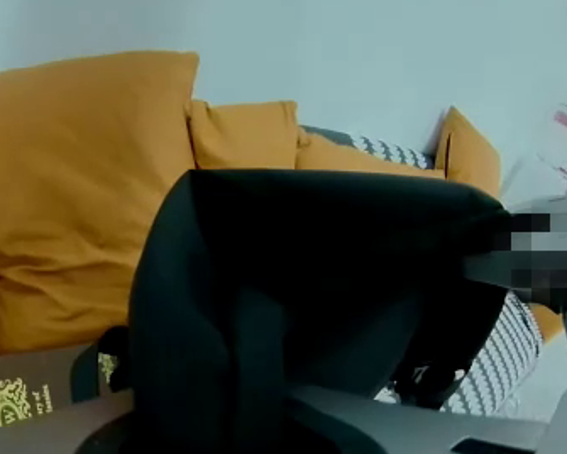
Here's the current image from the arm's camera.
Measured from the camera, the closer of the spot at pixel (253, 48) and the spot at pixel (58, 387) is the spot at pixel (58, 387).
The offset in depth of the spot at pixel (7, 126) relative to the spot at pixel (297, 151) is -26.3cm.
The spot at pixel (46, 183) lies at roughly 22.0cm from the camera.
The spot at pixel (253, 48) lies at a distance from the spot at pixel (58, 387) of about 58.5cm.
